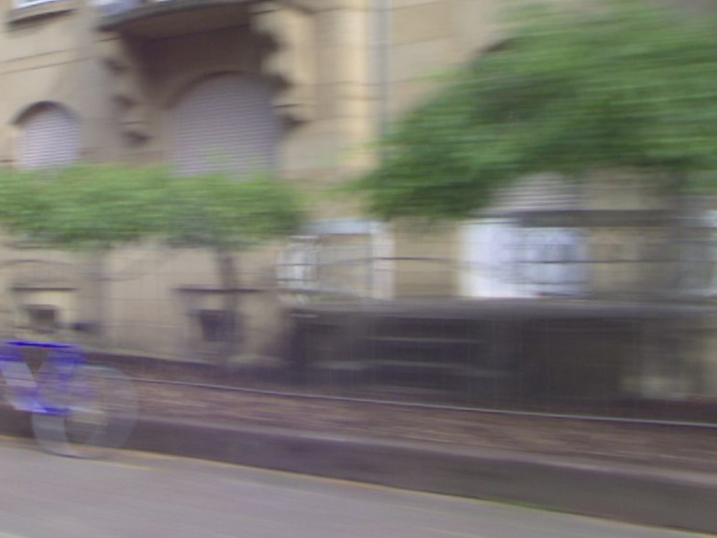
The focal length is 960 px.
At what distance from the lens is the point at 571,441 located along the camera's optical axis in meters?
6.29

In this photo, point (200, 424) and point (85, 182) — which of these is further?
point (85, 182)

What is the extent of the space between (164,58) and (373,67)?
3025mm

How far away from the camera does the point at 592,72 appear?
6.58 meters

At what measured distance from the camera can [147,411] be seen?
23.5 feet

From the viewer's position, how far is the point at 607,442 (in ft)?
20.4

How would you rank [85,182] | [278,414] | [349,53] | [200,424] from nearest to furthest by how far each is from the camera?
[200,424]
[278,414]
[85,182]
[349,53]

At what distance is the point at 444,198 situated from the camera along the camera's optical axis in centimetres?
666

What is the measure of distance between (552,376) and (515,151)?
3.08 metres

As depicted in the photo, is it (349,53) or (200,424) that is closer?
(200,424)

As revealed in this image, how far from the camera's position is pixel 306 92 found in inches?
486

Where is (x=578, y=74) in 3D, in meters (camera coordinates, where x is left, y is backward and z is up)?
(-1.29, -6.24, 1.14)

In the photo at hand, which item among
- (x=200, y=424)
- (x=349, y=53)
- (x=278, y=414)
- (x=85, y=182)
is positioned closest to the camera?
(x=200, y=424)

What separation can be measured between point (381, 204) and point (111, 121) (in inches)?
303

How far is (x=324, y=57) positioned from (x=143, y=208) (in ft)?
15.5

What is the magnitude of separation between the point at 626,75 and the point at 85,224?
186 inches

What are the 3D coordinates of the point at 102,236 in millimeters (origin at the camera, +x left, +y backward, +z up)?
(2270, -8280, 281)

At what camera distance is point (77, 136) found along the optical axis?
48.0 ft

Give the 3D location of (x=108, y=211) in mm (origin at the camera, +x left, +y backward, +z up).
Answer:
(2236, -8351, 496)

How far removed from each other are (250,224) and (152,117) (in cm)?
521

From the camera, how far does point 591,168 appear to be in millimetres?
6124

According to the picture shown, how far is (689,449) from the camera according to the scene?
237 inches

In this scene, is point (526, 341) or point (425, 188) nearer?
point (425, 188)
